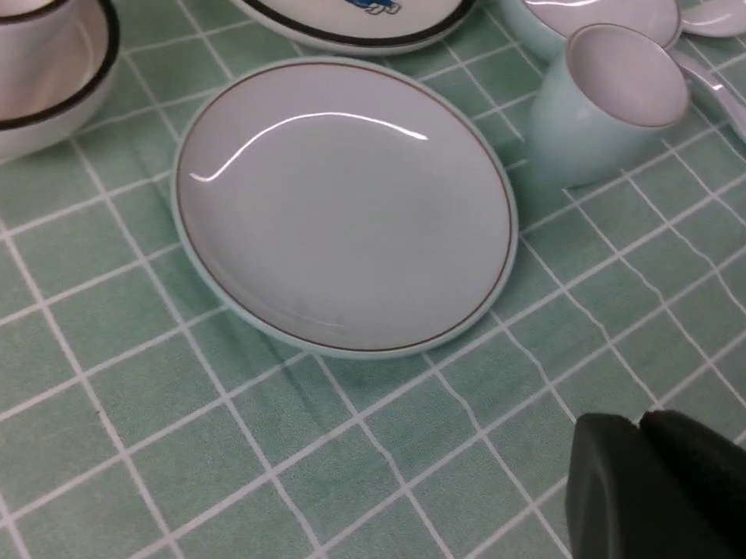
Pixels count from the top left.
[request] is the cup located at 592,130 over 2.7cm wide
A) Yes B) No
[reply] A)
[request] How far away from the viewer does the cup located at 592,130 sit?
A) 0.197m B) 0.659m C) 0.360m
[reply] C)
